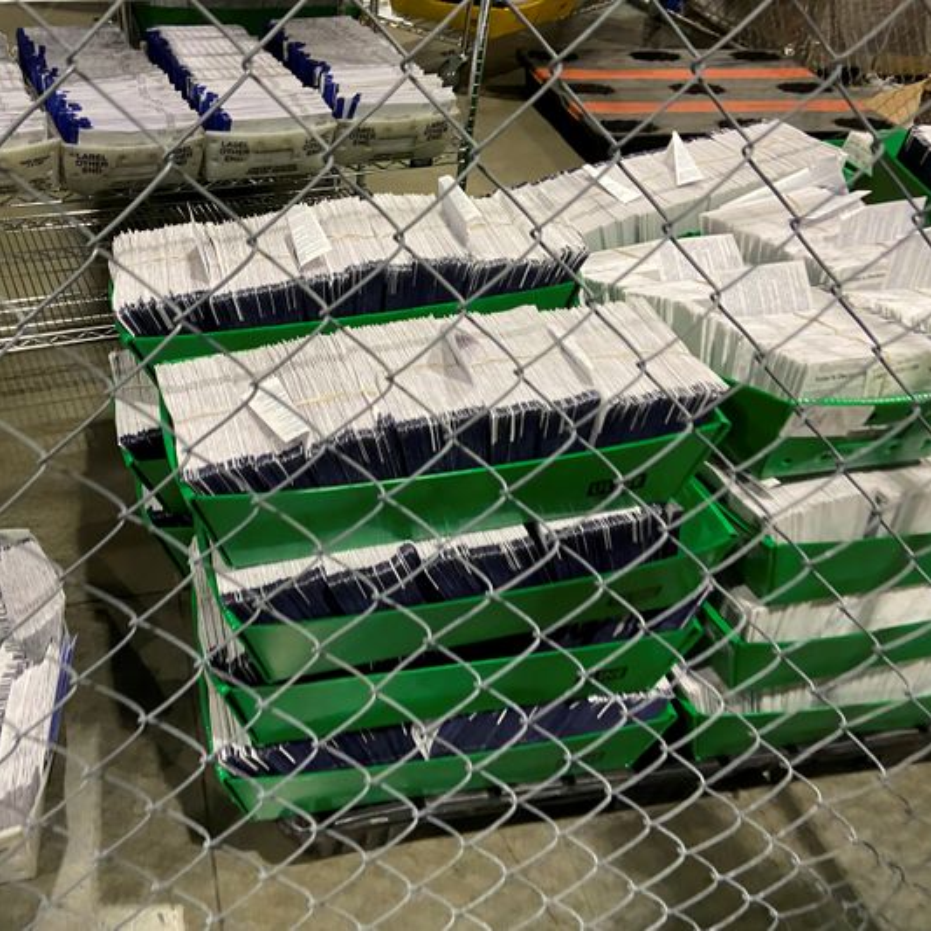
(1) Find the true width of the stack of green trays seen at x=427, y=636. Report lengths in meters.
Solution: 0.56 m
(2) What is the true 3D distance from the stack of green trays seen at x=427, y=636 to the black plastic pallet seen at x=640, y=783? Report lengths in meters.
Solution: 0.45 m
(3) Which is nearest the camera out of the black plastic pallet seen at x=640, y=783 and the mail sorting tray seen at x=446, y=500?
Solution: the mail sorting tray
